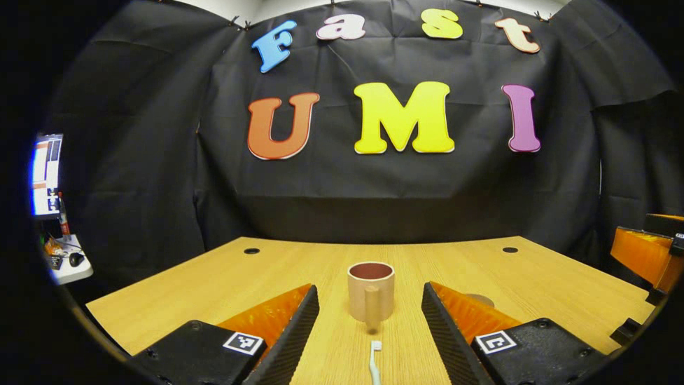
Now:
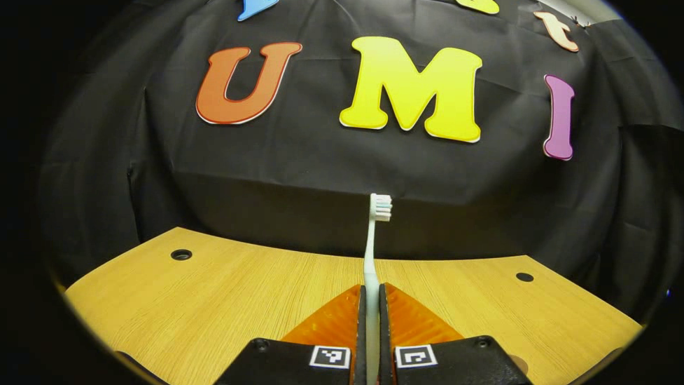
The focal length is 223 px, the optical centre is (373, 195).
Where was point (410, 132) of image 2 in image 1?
[403, 151]
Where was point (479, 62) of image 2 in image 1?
[447, 89]
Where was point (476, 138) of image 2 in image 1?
[451, 148]
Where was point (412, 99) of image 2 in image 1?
[401, 128]
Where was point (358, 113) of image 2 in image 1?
[366, 143]
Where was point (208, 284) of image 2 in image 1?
[275, 262]
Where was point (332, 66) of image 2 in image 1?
[344, 110]
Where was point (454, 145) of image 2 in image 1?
[436, 156]
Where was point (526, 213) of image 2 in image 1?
[507, 200]
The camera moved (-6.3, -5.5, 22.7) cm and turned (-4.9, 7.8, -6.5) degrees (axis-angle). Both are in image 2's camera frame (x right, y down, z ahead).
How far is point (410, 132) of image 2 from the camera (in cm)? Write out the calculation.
Match in image 1: (403, 151)
Lens distortion: too large to triangulate
Depth by eye ~ 49.1 cm
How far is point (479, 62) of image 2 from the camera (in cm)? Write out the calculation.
Match in image 1: (447, 89)
Lens distortion: too large to triangulate
Depth by eye ~ 46.0 cm
